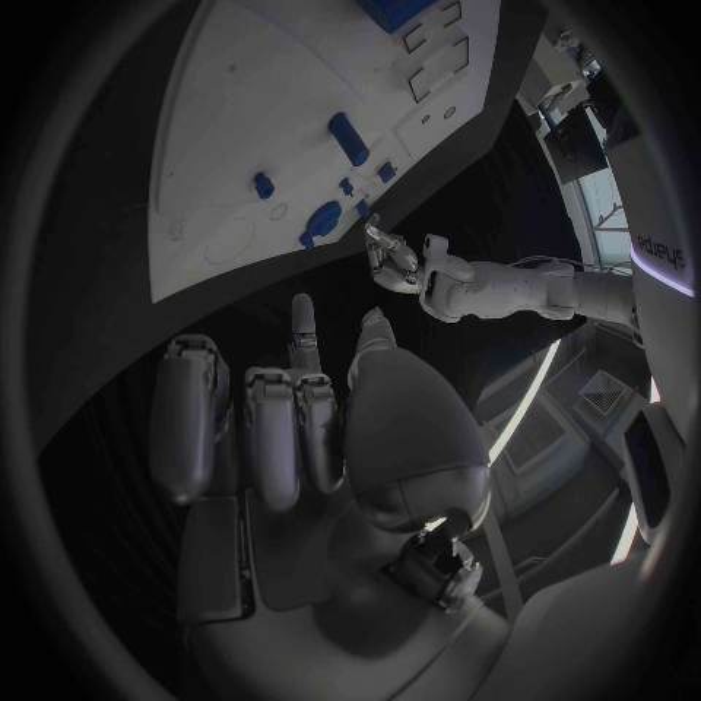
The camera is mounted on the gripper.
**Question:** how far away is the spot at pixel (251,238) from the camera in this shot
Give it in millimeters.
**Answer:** 211 mm

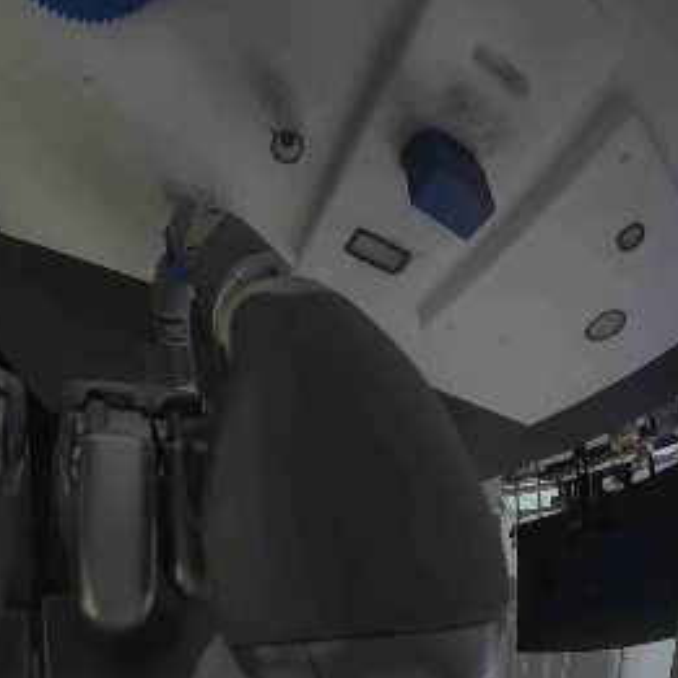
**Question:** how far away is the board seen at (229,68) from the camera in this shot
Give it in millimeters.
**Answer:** 91 mm

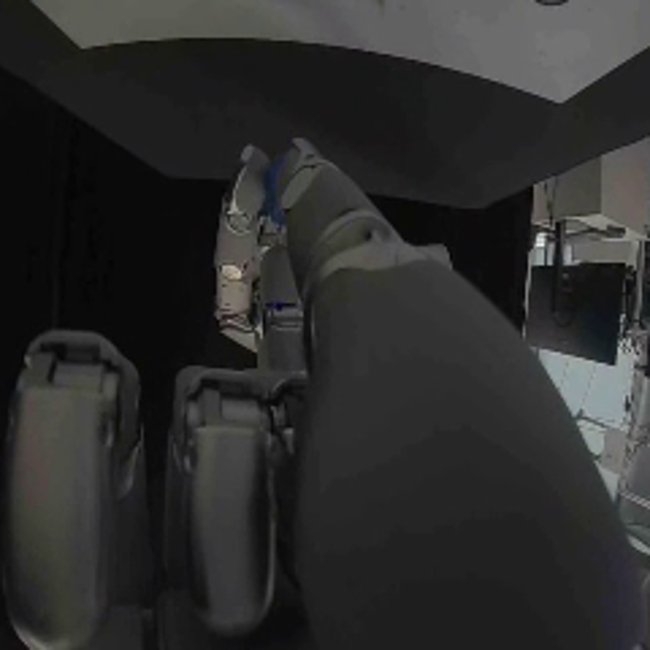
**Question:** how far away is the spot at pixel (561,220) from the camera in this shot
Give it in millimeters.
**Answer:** 1585 mm

